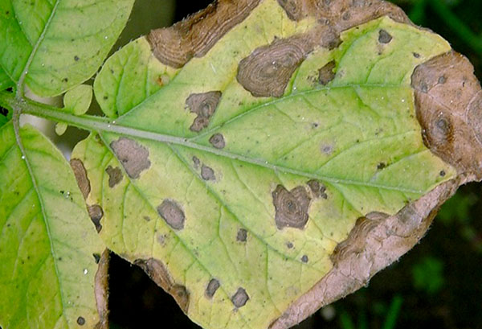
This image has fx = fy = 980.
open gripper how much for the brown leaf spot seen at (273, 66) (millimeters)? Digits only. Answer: 8
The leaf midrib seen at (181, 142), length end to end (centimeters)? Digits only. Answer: 7.6
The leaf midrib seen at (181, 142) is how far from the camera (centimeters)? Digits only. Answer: 17.8
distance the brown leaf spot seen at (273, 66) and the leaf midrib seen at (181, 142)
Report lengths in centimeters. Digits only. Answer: 2.2
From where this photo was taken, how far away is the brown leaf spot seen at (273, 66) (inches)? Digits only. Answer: 6.9
